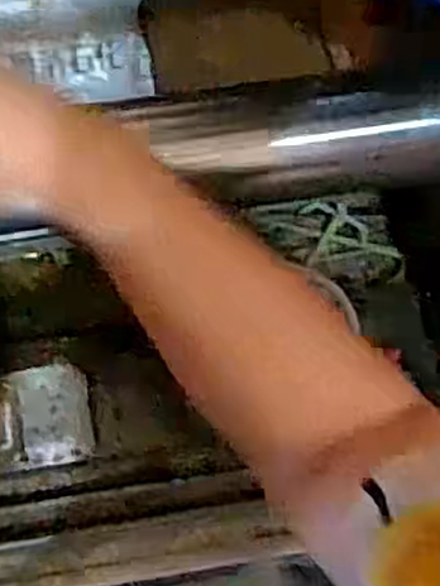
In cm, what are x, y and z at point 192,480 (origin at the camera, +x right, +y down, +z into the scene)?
(-1.9, 12.9, 61.6)

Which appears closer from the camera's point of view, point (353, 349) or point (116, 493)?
point (353, 349)

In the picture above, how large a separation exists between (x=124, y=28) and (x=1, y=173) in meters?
0.79

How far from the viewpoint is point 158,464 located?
620 millimetres

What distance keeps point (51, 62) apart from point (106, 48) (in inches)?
2.74

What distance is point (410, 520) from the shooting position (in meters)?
0.34

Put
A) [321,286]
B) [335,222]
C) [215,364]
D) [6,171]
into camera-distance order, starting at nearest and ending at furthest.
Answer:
1. [6,171]
2. [215,364]
3. [321,286]
4. [335,222]

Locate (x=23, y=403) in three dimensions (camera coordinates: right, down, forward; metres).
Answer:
(-0.138, 0.078, 0.619)

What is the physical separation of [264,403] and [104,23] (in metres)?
0.76

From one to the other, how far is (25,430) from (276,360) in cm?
27.4

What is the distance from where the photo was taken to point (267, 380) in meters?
0.40

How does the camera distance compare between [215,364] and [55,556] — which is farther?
[55,556]

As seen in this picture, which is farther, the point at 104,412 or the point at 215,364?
the point at 104,412

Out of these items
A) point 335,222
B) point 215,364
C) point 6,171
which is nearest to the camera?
point 6,171

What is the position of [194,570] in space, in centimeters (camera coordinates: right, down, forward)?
(-1.8, 18.9, 61.2)

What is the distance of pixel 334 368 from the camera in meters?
0.42

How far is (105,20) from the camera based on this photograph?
1050 millimetres

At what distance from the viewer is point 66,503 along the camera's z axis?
619mm

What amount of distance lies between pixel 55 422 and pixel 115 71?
0.57 metres

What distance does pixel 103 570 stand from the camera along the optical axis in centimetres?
61.6

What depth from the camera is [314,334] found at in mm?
412

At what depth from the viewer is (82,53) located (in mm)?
1060

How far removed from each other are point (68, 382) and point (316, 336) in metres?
0.26
